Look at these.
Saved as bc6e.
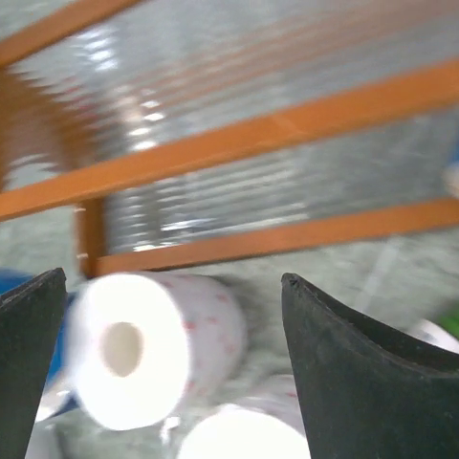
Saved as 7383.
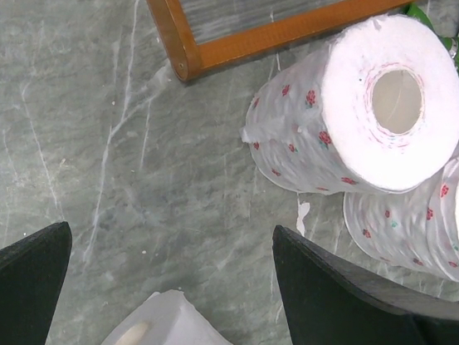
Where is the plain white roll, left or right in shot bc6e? Left.
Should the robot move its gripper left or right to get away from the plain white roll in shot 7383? Left.
